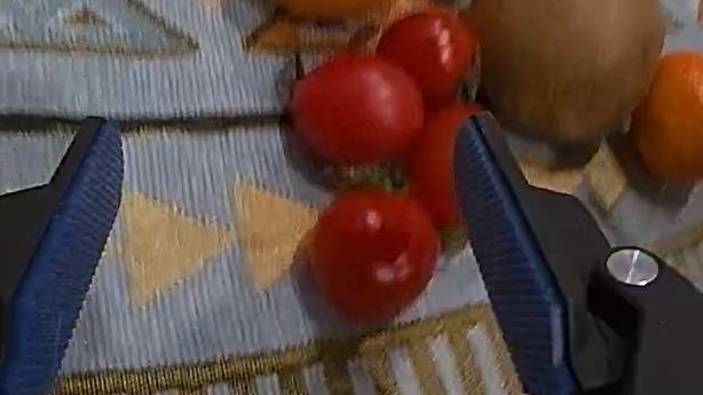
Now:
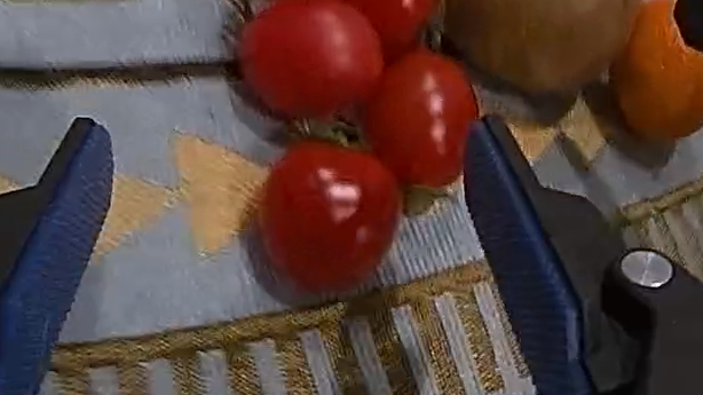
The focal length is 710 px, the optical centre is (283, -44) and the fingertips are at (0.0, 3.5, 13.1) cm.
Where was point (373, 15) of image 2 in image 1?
[414, 72]
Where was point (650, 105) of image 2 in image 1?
[667, 150]
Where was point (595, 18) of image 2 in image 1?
[617, 72]
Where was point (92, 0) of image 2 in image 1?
[154, 56]
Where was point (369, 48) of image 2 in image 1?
[411, 102]
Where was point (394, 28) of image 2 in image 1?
[433, 83]
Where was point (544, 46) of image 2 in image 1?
[570, 100]
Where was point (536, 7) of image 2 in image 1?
[563, 69]
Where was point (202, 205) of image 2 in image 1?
[258, 245]
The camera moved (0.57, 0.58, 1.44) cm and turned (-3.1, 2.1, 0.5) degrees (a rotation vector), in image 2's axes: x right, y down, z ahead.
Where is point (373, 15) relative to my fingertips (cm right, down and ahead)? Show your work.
Match in image 1: (414, 72)
Lens distortion: too large to triangulate
Estimated depth ≈ 16.2 cm
Right of the camera = (x - centre x) · depth / focal length = (373 - 283) · 16.2 / 710 = 2.1 cm
Down from the camera = (y - centre y) · depth / focal length = (15 - (-44)) · 16.2 / 710 = 1.3 cm
Offset = (right, down, depth) - fingertips = (2.1, 1.3, 16.2) - (0.0, 3.5, 13.1) = (2.1, -2.2, 3.1) cm
Between the fingers? no
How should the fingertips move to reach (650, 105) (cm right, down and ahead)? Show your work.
Match in image 1: (667, 150)
Lens distortion: too large to triangulate
Estimated depth ≈ 17.4 cm
Right of the camera ≈ 10.2 cm
Down from the camera ≈ 4.1 cm
Offset = (right, down, depth) - fingertips = (10.2, 4.1, 17.4) - (0.0, 3.5, 13.1) = (10.2, 0.6, 4.3) cm
Between the fingers? no
